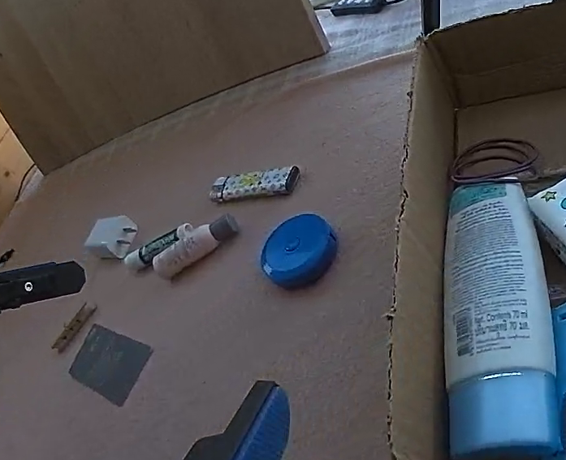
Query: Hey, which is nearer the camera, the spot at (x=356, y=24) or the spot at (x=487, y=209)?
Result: The spot at (x=487, y=209).
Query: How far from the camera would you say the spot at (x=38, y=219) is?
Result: About 67.5 cm.
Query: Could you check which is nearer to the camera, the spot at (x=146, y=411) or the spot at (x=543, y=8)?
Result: The spot at (x=543, y=8).
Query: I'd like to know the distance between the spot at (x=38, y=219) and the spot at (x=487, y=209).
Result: About 64.5 cm.
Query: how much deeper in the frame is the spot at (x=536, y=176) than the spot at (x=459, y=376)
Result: About 6.7 cm.
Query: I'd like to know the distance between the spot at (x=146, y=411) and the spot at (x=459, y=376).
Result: About 22.5 cm.
